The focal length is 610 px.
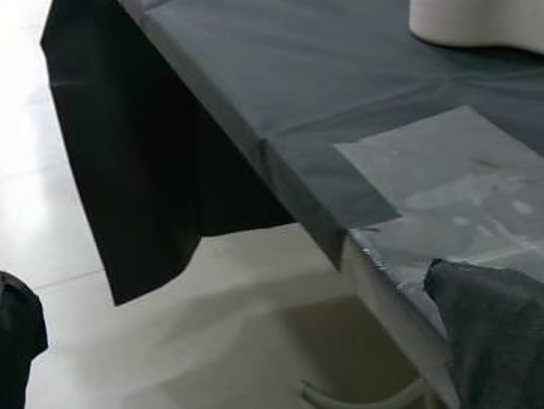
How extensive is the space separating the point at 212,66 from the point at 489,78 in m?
0.128

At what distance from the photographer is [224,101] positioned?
0.282 meters

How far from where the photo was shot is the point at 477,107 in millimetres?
253

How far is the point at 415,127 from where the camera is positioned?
0.796 ft

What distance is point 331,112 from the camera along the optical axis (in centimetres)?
25.9

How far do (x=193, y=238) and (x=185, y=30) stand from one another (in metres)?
0.620

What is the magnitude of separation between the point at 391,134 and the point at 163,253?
71.0cm

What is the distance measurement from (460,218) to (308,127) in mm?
80

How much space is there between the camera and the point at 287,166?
0.227 meters

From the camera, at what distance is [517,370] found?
8.3 centimetres

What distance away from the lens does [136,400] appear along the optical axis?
3.177 feet

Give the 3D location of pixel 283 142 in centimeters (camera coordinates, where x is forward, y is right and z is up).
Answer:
(24.1, 0.4, 2.4)

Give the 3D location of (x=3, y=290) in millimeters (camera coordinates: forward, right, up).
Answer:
(86, -39, -13)

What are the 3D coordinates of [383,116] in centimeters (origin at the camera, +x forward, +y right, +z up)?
(25.2, 4.4, 3.4)

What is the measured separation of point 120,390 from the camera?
0.987 m

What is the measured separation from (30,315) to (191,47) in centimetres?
26.8

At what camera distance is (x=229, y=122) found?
0.921 ft
